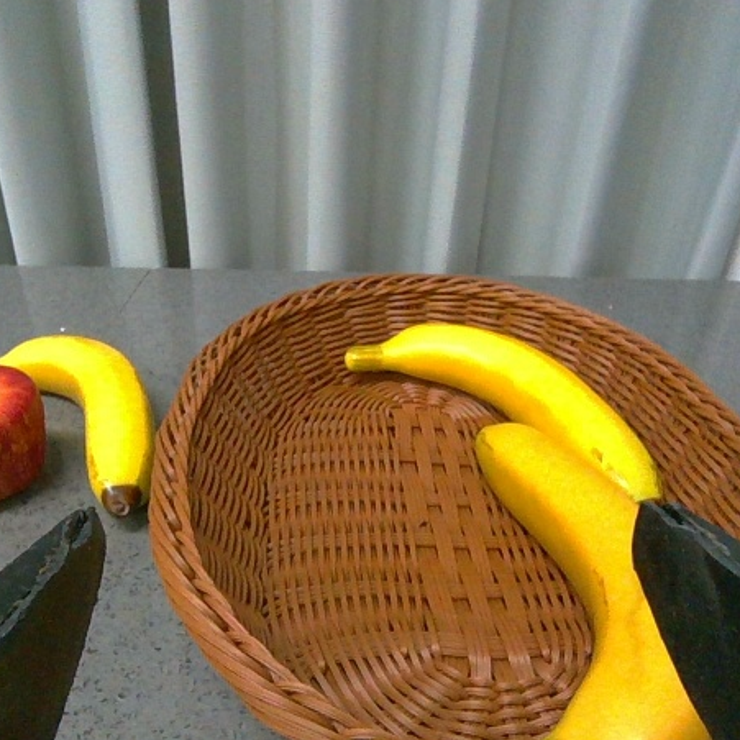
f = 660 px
Gripper direction (vertical, image) to get away from the wicker basket at (347,571): up.
The yellow banana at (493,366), when compared with the wicker basket at (347,571) in the photo, sits on the right.
The way the yellow banana must go, vertically in the frame, to land at the wicker basket at (347,571) is down.
